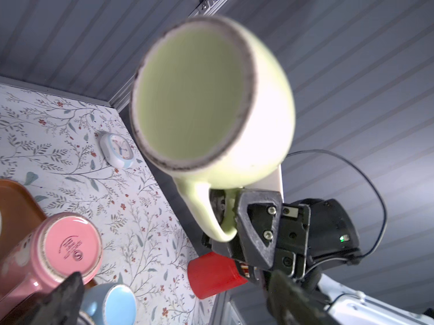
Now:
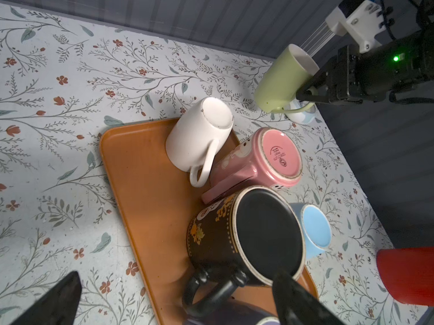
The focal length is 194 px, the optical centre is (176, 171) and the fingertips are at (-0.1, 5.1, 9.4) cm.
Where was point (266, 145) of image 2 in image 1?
[51, 245]
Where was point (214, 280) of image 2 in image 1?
out of view
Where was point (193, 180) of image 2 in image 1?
out of view
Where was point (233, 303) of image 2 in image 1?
out of view
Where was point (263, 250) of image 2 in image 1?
out of view
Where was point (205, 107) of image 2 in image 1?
out of view
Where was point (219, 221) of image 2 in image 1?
out of view
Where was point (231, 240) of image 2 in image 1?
out of view
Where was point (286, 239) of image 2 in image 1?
out of view
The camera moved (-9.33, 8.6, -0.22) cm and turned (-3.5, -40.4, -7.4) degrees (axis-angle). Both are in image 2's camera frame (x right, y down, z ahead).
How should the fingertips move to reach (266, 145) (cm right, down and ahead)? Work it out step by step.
Same point in image 1: (51, 245)
Lens distortion: small
Without the rotation = (51, 245) rotated by (3.5, 40.4, 7.4) degrees = (196, 215)
Disparity in x = 196 − 266 = -70 px
Pixels from centre = 196 − 176 = 20 px
Depth = (focal length × move right − pixels from centre × move ahead) ÷ disparity = (194 × (-9.33) − 20 × (-0.22)) ÷ (-70) = (-1810.02 − (-4.4)) ÷ (-70) = -1805.62 ÷ (-70) = 25.8 cm
Right of the camera ≈ 12.0 cm
Down from the camera ≈ -3.3 cm
From the fingertips = (right, down, depth) − fingertips = (12.0, -3.3, 25.8) − (-0.1, 5.1, 9.4) = (12.1, -8.4, 16.4) cm
Between the fingers? no
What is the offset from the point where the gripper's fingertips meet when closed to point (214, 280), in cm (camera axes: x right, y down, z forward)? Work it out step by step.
Same point in image 1: out of view, so can't triangulate
Depth ≈ 24.5 cm
Right of the camera ≈ 4.8 cm
Down from the camera ≈ 12.9 cm
From the fingertips = (right, down, depth) − fingertips = (4.8, 12.9, 24.5) − (-0.1, 5.1, 9.4) = (4.9, 7.8, 15.1) cm
Between the fingers? no
